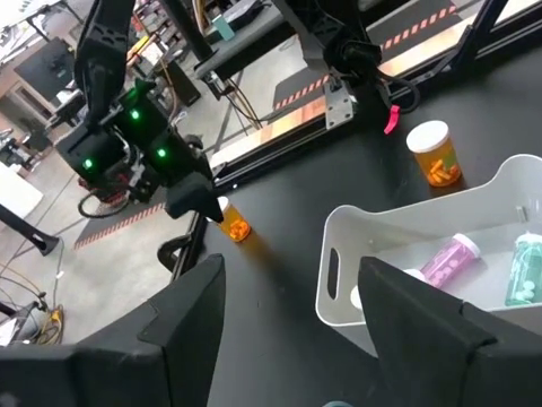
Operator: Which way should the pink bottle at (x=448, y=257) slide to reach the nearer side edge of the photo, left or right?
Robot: right
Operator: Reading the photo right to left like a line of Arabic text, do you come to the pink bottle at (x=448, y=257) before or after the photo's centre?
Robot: before
